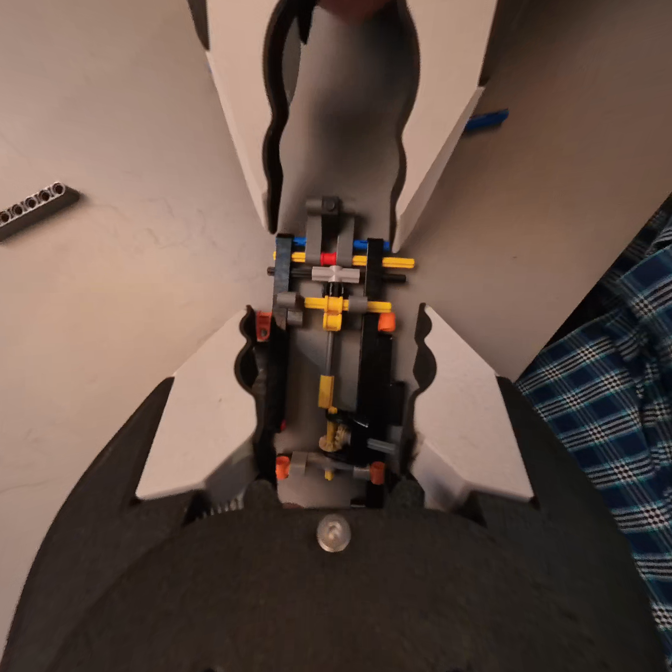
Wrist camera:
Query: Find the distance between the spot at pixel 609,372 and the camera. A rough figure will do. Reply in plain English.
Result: Looks like 16 cm.
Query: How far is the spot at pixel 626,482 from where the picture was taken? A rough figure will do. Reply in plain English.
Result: The depth is 15 cm.
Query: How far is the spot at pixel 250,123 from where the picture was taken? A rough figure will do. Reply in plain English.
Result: Its depth is about 10 cm.
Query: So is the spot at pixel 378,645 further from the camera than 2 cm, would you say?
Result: Yes.
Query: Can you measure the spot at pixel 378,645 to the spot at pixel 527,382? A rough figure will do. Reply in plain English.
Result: Around 19 cm.
